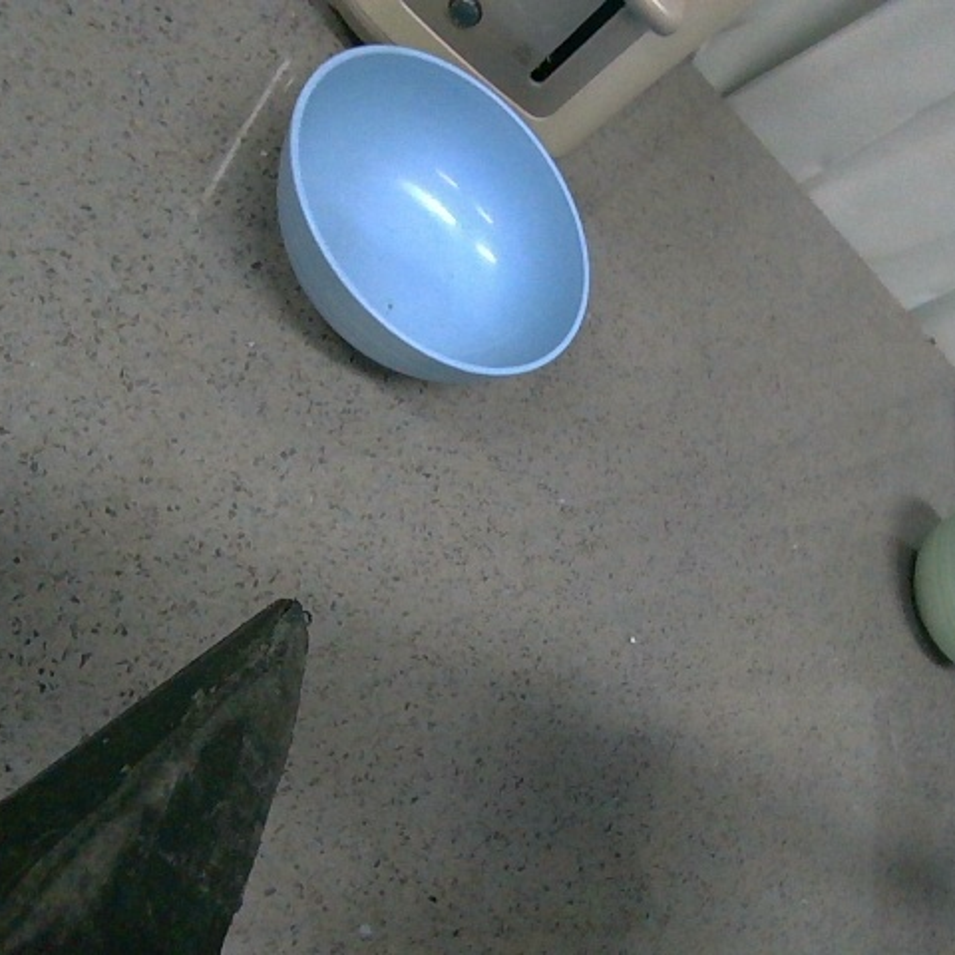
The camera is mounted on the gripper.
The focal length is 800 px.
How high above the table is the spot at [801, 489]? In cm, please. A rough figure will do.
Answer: 0
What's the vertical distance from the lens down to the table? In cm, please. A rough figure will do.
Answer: 26
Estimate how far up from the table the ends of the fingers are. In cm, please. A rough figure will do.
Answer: 19
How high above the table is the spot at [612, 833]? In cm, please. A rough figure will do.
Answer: 0
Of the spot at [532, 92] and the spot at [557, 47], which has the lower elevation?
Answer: spot at [532, 92]
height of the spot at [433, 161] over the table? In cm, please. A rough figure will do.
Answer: 2
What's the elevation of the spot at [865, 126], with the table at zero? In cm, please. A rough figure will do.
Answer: 7
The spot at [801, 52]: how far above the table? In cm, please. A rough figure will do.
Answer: 6
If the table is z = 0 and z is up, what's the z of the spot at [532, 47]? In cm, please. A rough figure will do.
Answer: 7
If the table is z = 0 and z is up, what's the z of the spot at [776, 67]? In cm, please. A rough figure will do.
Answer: 4
